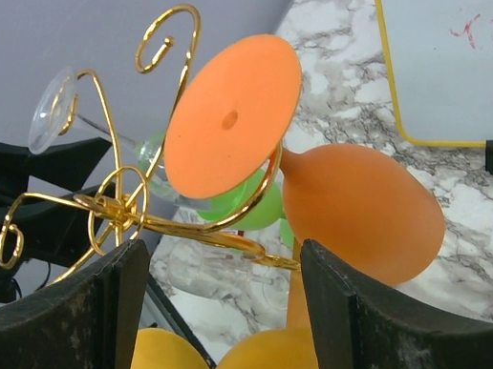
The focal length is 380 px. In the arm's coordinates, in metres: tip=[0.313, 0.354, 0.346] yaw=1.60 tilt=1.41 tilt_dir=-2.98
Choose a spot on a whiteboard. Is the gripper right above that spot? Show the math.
Whiteboard: pixel (460, 28)
Where the gripper would land: (452, 334)
Offset right in the picture ≈ 0.104 m
Offset up in the picture ≈ 0.236 m
Picture right, in the arm's axes = (cos(yaw), sin(yaw)) = (cos(1.60), sin(1.60)) = (-0.029, 1.000)
Picture up, in the arm's axes = (-sin(yaw), cos(yaw)) = (-1.000, -0.029)
Move = offset right * picture right + offset up * picture up = 0.104 * (-0.029, 1.000) + 0.236 * (-1.000, -0.029) = (-0.239, 0.097) m
Goal = tip + move = (0.313, 0.354) + (-0.239, 0.097) = (0.074, 0.451) m
Length of the move = sqrt((-0.239)^2 + 0.097^2) = 0.258 m
Lined up (within 0.02 m)? 0.258 >= 0.02, so no
